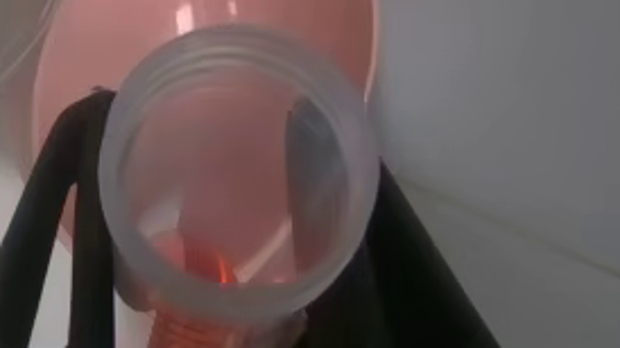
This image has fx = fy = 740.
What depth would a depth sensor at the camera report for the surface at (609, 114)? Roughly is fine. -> The distance from the camera to the surface at (609, 114) is 34 centimeters.
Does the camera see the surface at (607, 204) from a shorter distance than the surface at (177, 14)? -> no
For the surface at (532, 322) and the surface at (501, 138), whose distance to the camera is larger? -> In this photo, of the surface at (532, 322) and the surface at (501, 138), the more distant one is the surface at (532, 322).
